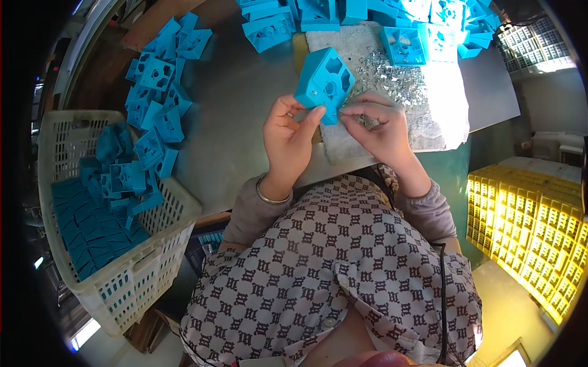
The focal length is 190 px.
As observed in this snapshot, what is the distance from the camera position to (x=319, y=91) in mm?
227

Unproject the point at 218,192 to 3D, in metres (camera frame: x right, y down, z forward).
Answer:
(-0.225, 0.034, 0.424)

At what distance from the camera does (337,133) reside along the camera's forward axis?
0.347 m

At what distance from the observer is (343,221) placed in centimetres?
25.5

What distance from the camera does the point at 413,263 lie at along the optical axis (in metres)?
0.193

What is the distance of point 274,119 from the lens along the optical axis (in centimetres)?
22.7

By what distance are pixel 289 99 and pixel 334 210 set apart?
0.167m

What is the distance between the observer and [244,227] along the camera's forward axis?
0.308 meters

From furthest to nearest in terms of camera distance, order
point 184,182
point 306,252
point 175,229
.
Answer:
point 184,182 > point 175,229 > point 306,252

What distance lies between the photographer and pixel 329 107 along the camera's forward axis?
0.829ft

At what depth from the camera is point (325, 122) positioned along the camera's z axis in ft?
0.868

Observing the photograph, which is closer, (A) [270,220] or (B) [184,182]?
(A) [270,220]

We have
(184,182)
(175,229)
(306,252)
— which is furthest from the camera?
(184,182)

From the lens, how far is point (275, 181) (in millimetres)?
265

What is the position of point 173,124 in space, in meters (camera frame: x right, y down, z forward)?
(-0.327, -0.128, 0.350)

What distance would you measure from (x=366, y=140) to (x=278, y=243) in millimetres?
179

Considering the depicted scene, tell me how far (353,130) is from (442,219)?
0.225 meters

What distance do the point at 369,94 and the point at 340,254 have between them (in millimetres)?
220

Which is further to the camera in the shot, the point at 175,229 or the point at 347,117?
the point at 175,229

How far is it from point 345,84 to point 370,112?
7.6cm

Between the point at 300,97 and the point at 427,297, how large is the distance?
29.0cm

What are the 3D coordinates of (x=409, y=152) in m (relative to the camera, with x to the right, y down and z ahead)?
(0.146, -0.038, 0.246)
